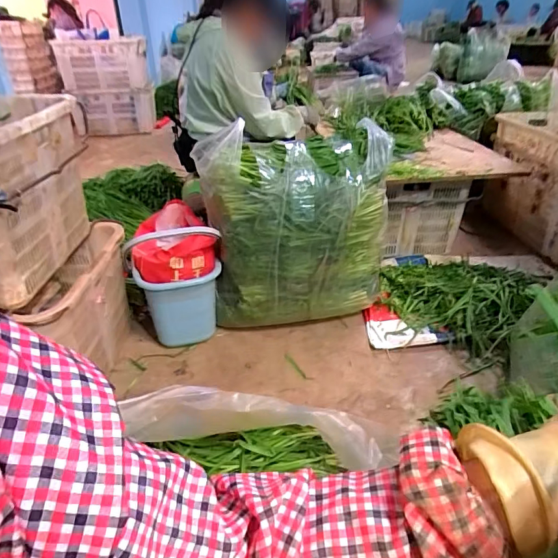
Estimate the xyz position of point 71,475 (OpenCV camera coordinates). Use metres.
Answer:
(-0.091, 0.085, 0.188)

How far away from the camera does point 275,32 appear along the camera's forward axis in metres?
1.69

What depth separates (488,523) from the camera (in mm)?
239

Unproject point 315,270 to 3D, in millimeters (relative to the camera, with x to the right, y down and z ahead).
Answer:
(106, -25, 1245)

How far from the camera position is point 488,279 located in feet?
4.69

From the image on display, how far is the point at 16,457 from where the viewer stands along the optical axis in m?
0.18

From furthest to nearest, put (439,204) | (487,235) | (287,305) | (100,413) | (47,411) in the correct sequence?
1. (487,235)
2. (439,204)
3. (287,305)
4. (100,413)
5. (47,411)

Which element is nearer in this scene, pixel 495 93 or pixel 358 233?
pixel 358 233

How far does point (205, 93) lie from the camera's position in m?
1.66

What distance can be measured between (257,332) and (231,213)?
0.41 metres

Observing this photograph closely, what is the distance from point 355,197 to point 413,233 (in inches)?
21.63

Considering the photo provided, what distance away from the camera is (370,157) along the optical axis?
112.8 cm

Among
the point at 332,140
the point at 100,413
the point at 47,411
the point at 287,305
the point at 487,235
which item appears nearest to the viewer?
the point at 47,411

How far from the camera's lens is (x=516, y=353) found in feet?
4.07

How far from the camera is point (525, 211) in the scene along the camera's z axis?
67.57 inches

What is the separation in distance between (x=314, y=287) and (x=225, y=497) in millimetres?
1001

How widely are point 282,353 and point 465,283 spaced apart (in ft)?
2.10

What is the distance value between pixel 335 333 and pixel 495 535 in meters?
1.13

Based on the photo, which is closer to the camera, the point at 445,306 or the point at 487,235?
the point at 445,306

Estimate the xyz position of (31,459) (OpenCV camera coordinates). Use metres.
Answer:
(-0.105, 0.076, 0.182)

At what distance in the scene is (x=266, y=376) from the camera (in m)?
1.22

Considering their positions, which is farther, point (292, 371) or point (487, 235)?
point (487, 235)

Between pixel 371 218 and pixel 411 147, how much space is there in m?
0.50
